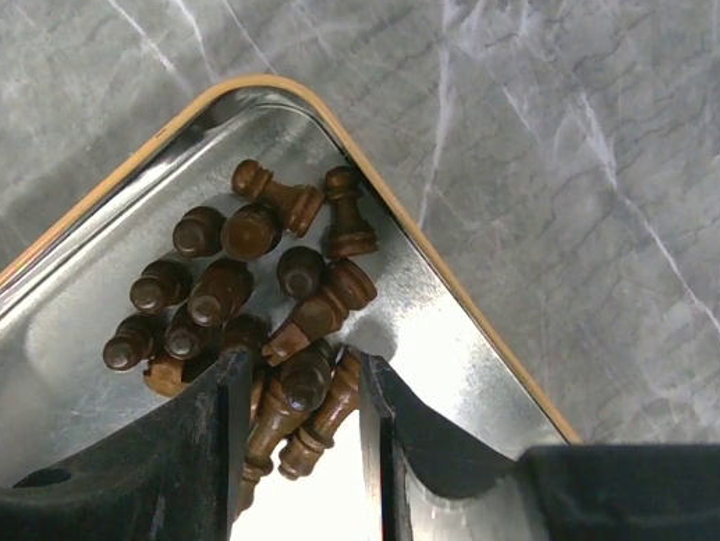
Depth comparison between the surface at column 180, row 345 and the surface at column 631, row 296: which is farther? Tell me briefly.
The surface at column 631, row 296, I'd say.

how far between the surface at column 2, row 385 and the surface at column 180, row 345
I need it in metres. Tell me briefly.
Approximately 0.077 m.

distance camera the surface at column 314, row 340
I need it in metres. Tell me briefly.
Looks like 0.182 m.

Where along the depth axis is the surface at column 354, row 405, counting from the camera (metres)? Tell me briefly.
It's roughly 0.190 m from the lens.

